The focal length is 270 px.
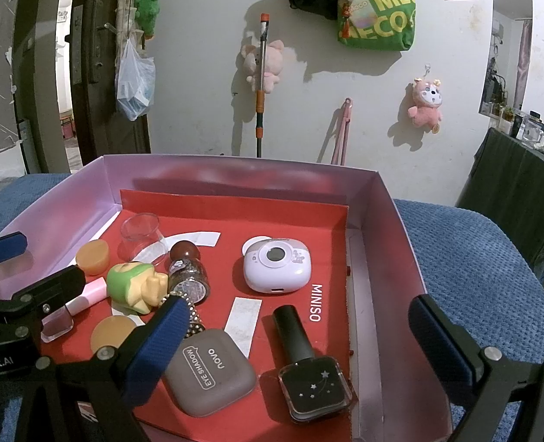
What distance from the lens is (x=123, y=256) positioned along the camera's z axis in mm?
228

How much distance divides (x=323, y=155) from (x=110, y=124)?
0.960 m

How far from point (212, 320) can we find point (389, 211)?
15.0cm

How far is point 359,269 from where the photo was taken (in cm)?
21.0

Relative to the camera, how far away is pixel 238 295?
0.645ft

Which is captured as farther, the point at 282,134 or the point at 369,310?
the point at 282,134

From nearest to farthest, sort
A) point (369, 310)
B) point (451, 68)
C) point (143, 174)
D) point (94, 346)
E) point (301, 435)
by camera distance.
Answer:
1. point (301, 435)
2. point (94, 346)
3. point (369, 310)
4. point (143, 174)
5. point (451, 68)

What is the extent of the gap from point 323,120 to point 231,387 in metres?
1.216

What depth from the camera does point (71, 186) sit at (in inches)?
8.93

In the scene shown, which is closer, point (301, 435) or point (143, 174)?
point (301, 435)

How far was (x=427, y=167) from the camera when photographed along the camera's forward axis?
1.181 meters

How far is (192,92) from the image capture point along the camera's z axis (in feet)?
3.926

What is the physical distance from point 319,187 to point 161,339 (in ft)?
0.647

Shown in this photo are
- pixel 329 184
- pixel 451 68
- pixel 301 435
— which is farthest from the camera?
pixel 451 68

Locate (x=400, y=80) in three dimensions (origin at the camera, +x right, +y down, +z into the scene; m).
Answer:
(0.570, -0.644, 0.984)

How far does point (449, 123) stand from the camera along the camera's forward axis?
102.9 centimetres

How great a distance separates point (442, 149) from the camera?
1.108 meters

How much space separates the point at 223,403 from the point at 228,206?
0.604 feet

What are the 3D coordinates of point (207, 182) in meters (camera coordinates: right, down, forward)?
(-0.066, -0.039, 0.264)

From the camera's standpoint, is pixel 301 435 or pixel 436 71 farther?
pixel 436 71

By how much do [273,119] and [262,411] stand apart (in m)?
1.239

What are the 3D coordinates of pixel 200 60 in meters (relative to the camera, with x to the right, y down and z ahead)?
(-0.371, -0.780, 1.099)

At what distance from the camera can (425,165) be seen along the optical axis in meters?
1.178
